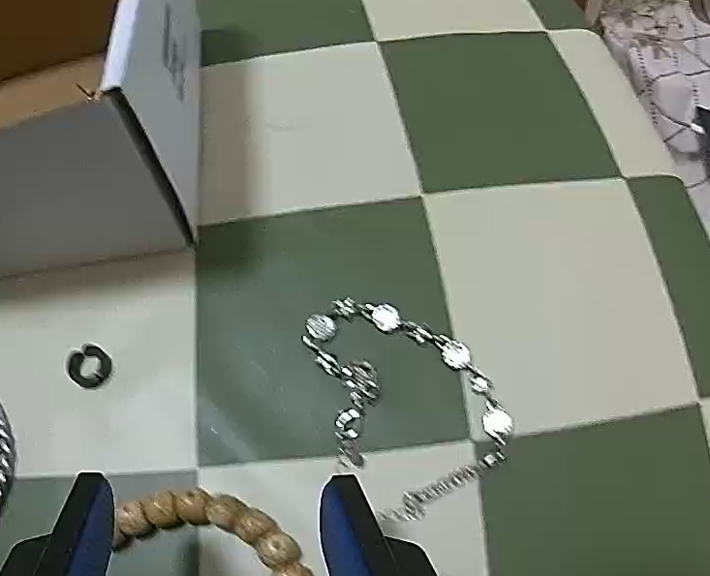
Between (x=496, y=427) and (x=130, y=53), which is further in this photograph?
(x=496, y=427)

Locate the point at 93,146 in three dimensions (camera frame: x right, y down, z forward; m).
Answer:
(-0.064, -0.037, 0.137)

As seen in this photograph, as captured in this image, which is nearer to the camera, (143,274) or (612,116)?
(143,274)

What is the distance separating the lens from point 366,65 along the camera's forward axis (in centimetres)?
22.1

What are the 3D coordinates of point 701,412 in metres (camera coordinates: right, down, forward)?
(0.107, 0.034, 0.156)

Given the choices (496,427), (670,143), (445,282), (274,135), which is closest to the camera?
(496,427)

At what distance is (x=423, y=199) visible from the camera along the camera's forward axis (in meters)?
0.191

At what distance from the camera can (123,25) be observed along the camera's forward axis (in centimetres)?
13.4

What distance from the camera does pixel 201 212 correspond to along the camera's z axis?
0.191 m

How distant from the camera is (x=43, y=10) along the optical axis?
0.208 metres

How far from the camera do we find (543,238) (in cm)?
18.3

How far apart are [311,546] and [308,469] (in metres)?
0.021

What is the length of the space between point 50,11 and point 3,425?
0.565ft

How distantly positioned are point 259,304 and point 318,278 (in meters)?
0.019

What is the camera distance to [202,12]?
24.4 centimetres

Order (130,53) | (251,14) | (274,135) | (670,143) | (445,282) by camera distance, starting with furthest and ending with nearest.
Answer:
(670,143) → (251,14) → (274,135) → (445,282) → (130,53)

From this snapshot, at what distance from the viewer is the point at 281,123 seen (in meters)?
0.209

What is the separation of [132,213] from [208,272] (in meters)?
0.030

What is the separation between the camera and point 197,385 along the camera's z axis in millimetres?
164

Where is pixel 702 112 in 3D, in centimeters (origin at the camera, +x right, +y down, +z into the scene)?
(35.9, -17.7, 51.0)

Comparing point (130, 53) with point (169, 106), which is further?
point (169, 106)

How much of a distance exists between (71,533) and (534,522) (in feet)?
0.374

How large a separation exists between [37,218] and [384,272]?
0.343 ft
